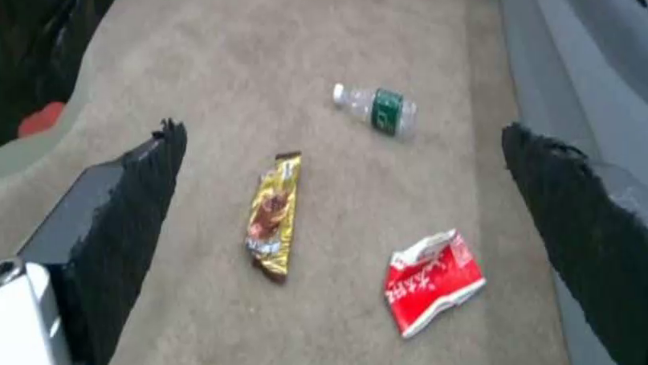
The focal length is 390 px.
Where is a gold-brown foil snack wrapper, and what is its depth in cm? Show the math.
Pixel: (272, 212)
Endpoints: (264, 272), (279, 154)
Span in pixels = sqrt((279 - 264)**2 + (272 - 154)**2) = 119 px
Real span ~ 19.6 cm
Depth = focal length * real span / span in pixels = 390 * 19.6 / 119 = 64.2 cm
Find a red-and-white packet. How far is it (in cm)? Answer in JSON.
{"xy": [435, 275], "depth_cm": 58.1}
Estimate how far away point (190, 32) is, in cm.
101.1
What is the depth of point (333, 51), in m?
1.05
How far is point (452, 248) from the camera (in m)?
0.61
